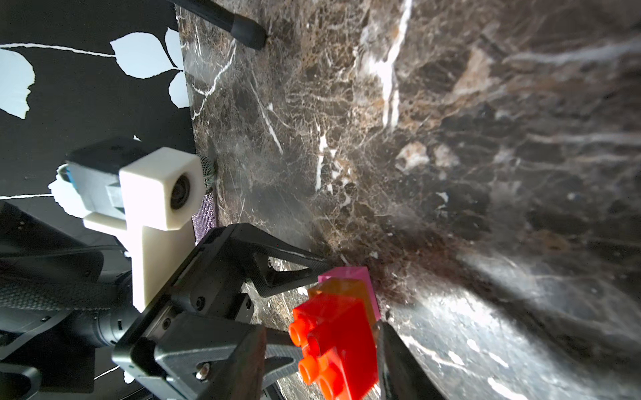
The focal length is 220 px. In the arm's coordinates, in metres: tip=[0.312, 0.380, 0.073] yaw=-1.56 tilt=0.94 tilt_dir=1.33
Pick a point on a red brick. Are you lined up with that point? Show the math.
Red brick: pixel (336, 332)
Where the gripper would land if it went straight down: (340, 320)
Gap right in the image ≈ 0.003 m
Gap up in the image ≈ -0.002 m
Image right, in the arm's axes = (cos(yaw), sin(yaw)) = (cos(-1.56), sin(-1.56)) = (0.011, -1.000)
Image up, in the arm's axes = (-sin(yaw), cos(yaw)) = (1.000, 0.011)
Move = gap right × image right + gap up × image up = 0.003 × (0.011, -1.000) + (-0.002) × (1.000, 0.011) = (-0.002, -0.003) m
Target = tip + move = (0.312, 0.380) + (-0.002, -0.003) = (0.310, 0.377) m
Length of the move = √((-0.002)² + (-0.003)²) = 0.004 m
Lined up (within 0.02 m)? 0.004 < 0.02, so yes
